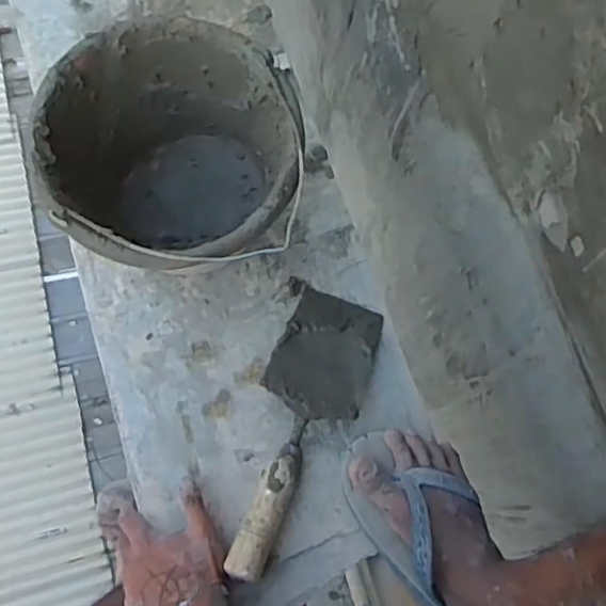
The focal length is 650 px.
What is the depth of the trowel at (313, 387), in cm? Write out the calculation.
Edge pixels: (348, 300), (237, 579)
Real size ≈ 28.9 cm
Size in the image = √((348 - 237)² + (579 - 300)²) = 300 px
Distance = focal length × real size / size in the image = 650 × 28.9 / 300 = 62.6 cm
